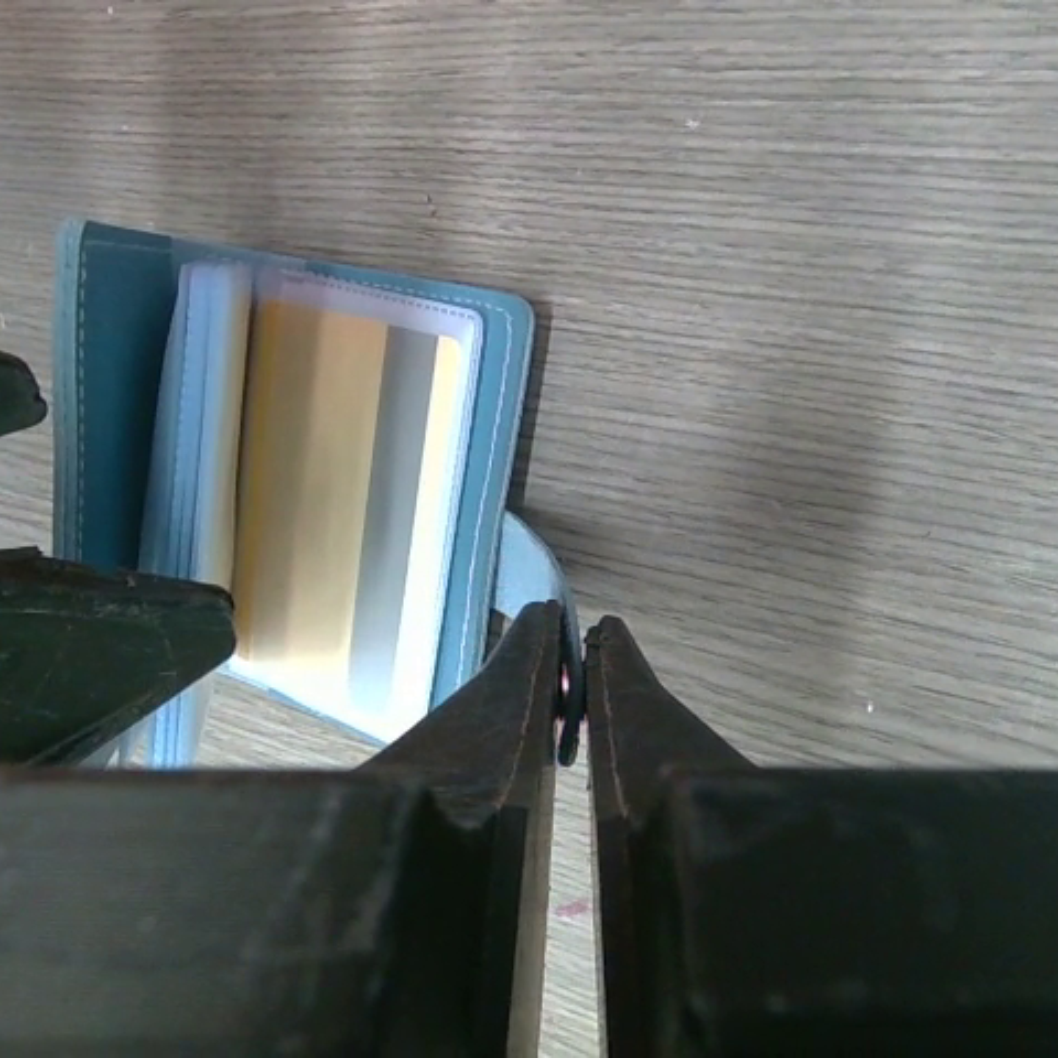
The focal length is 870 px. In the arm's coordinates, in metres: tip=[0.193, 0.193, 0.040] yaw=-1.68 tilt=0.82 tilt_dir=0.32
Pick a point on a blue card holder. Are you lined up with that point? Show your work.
Blue card holder: at (115, 274)
Spot straight below the gripper: (628, 600)
Gap right in the image: about -0.096 m
Gap up in the image: about 0.064 m
Image right, in the arm's axes = (cos(yaw), sin(yaw)) = (cos(-1.68), sin(-1.68)) = (-0.109, -0.994)
Image up, in the arm's axes = (-sin(yaw), cos(yaw)) = (0.994, -0.109)
Move = gap right * image right + gap up * image up = -0.096 * (-0.109, -0.994) + 0.064 * (0.994, -0.109) = (0.074, 0.088) m
Goal = tip + move = (0.193, 0.193) + (0.074, 0.088) = (0.267, 0.281) m
Distance to move = sqrt(0.074^2 + 0.088^2) = 0.115 m
Lined up (within 0.02 m)? 0.115 >= 0.02, so no
